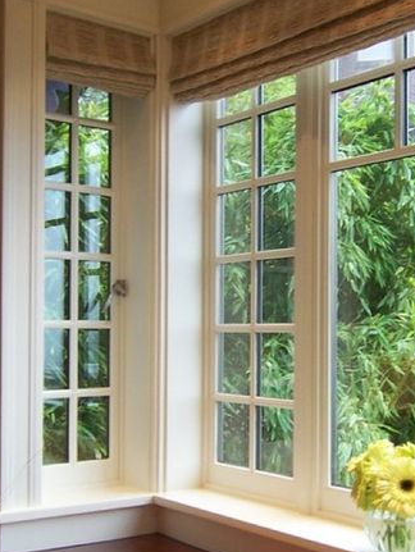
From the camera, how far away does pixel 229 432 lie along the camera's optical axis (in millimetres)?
2586

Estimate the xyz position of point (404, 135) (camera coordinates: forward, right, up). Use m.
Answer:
(2.06, 0.47, 0.34)

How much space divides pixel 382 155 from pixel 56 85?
3.54 feet

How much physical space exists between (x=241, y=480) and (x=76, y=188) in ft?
3.30

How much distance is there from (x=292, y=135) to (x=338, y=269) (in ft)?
1.39

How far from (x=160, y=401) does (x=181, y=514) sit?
0.34 meters

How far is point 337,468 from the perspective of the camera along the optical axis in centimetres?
219

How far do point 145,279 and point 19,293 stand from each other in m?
0.42

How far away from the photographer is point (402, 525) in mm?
1764

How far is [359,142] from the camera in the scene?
2196 mm

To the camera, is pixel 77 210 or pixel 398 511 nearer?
pixel 398 511

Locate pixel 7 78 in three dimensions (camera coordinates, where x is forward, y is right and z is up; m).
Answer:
(2.40, -0.54, 0.53)

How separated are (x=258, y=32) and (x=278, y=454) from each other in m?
1.16

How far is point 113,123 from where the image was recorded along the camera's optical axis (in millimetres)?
2774

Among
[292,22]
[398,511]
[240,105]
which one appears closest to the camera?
[398,511]

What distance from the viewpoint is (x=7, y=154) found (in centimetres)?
238

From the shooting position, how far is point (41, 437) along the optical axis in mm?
2408

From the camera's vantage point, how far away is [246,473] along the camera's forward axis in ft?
8.11

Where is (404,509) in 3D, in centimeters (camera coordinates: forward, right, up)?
(176, 41, -49)

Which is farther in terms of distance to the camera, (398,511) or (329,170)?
(329,170)

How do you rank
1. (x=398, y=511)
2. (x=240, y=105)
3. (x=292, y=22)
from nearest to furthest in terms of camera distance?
(x=398, y=511) < (x=292, y=22) < (x=240, y=105)

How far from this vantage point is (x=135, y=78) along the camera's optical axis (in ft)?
8.69
